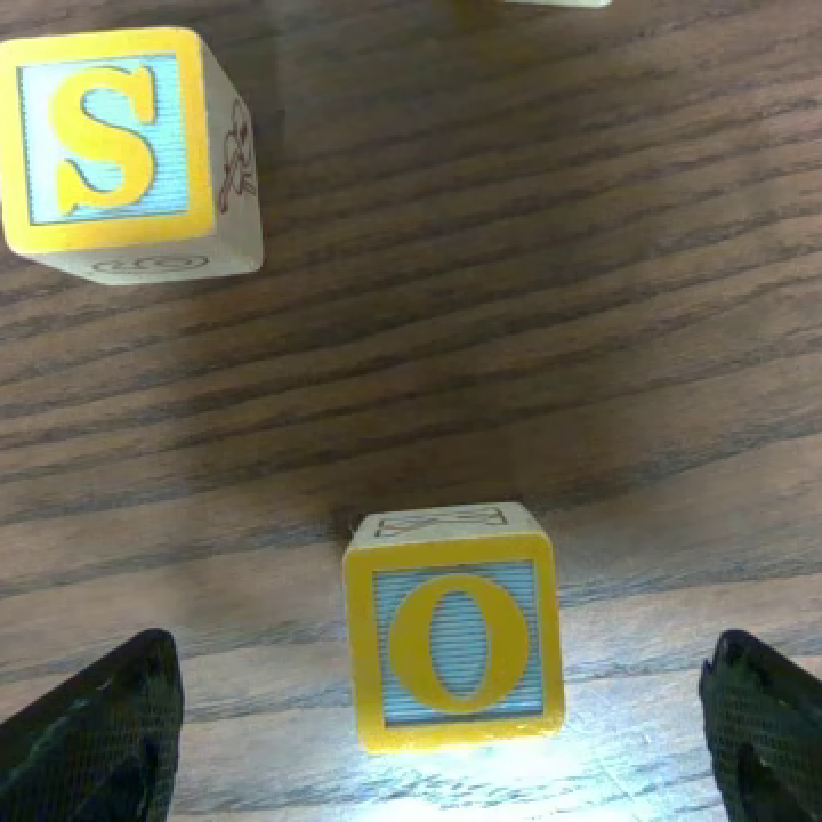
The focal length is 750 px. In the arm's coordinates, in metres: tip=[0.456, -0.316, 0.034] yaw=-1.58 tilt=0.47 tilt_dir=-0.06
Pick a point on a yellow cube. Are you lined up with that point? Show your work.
Yellow cube: at (448, 567)
Spot straight below the gripper: (428, 655)
Offset right in the picture ~ 0.002 m
Offset up in the picture ~ 0.012 m
Picture right, in the arm's axes = (cos(yaw), sin(yaw)) = (cos(-1.58), sin(-1.58)) = (-0.009, -1.000)
Picture up, in the arm's axes = (-sin(yaw), cos(yaw)) = (1.000, -0.009)
Move = offset right * picture right + offset up * picture up = 0.002 * (-0.009, -1.000) + 0.012 * (1.000, -0.009) = (0.012, -0.002) m
Goal = tip + move = (0.456, -0.316) + (0.012, -0.002) = (0.468, -0.318) m
Length of the move = sqrt(0.012**2 + (-0.002)**2) = 0.012 m
Lined up (within 0.02 m)? 0.012 < 0.02, so yes
